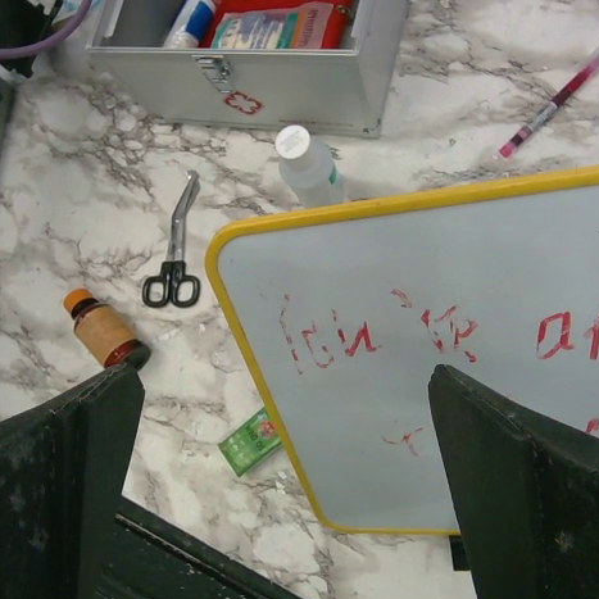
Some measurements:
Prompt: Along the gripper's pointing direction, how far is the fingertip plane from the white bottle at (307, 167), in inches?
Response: About 10.4 in

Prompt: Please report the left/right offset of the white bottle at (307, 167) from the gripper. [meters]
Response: 0.012 m to the right

